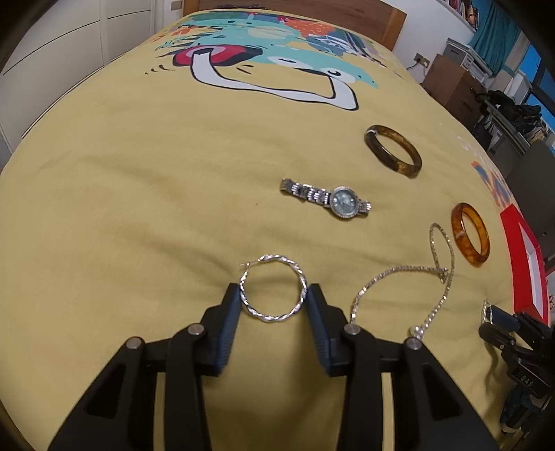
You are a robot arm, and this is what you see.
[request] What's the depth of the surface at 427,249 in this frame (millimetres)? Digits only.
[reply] 147
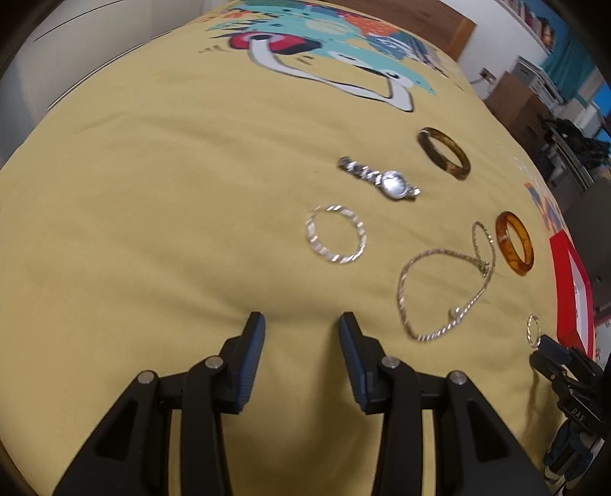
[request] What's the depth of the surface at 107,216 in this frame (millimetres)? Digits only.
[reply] 119
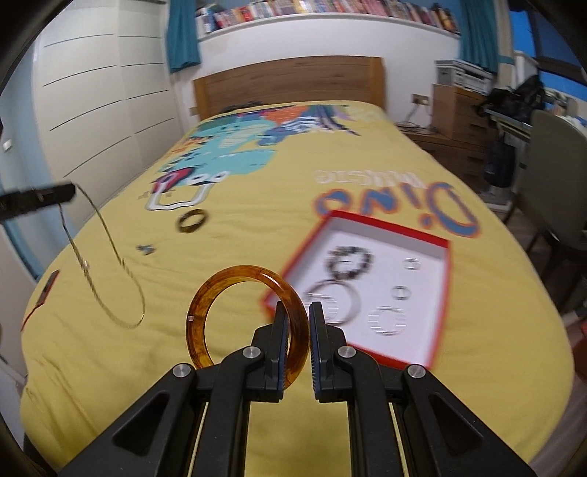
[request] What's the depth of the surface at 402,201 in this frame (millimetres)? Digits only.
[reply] 427
